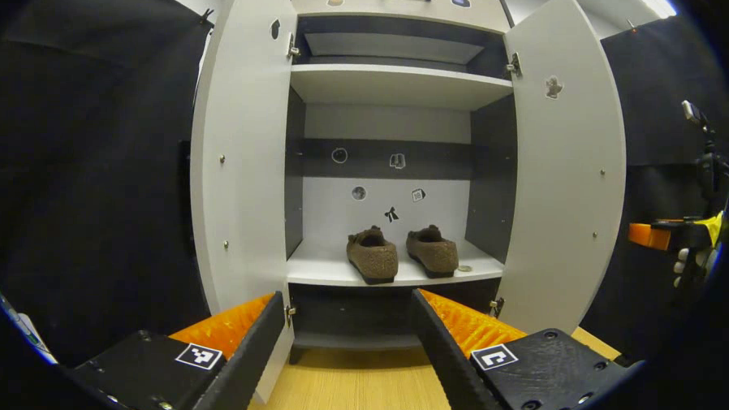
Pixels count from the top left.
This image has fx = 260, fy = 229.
nearer of the shoe cabinet @ 399,131 and the point at 207,222: point at 207,222
depth reading for the point at 486,49 (meters): 0.522
range to the point at 328,24 (meters): 0.443
measured distance the shoe cabinet @ 399,131 to the point at 463,16 (meters): 0.411
the point at 463,16 z-depth (meters): 0.406
the point at 207,222 to the point at 328,24 dist (meters): 0.536
proximity winner the point at 355,316 vs the point at 491,36: point at 491,36
true distance the point at 198,343 to the point at 486,49 (meters): 0.804
